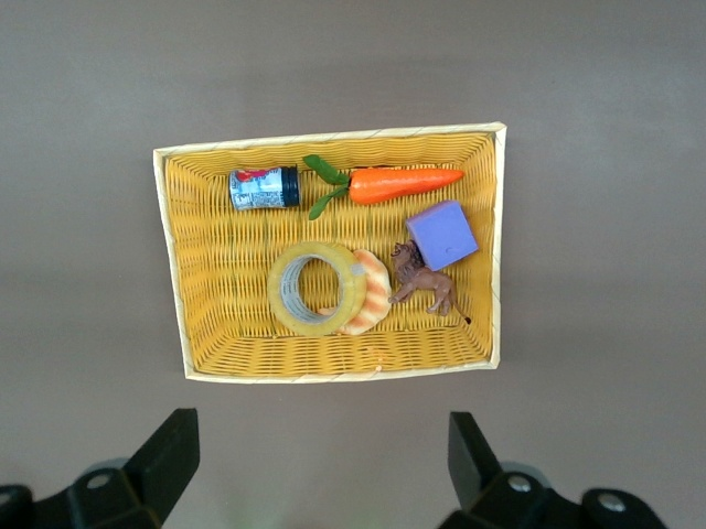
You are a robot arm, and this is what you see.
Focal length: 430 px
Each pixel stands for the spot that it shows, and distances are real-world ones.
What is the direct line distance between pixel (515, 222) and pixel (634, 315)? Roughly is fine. 212 mm or so.
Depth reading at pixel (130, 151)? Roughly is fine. About 528 mm.
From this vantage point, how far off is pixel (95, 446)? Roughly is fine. Close to 605 mm.
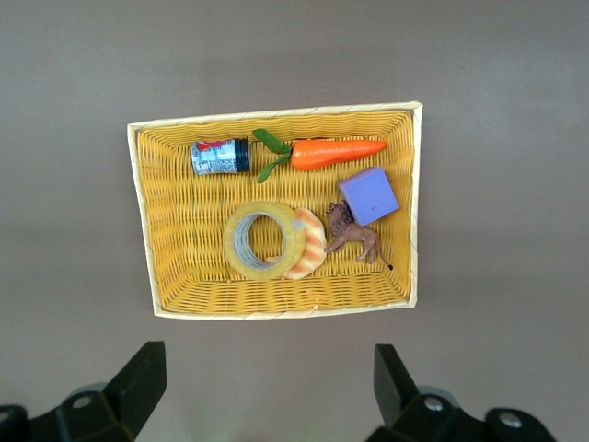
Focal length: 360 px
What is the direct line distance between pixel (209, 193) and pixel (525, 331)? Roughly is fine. 566 mm or so.
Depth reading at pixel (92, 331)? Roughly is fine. About 590 mm.
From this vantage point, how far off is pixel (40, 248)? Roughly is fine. Close to 562 mm.
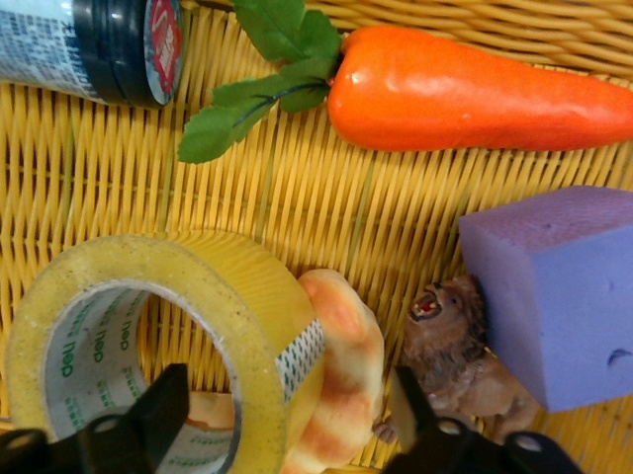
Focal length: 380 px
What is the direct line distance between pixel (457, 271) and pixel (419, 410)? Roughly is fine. 84 mm or so.
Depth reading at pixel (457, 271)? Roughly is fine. About 183 mm.
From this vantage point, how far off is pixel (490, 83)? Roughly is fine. Close to 134 mm.
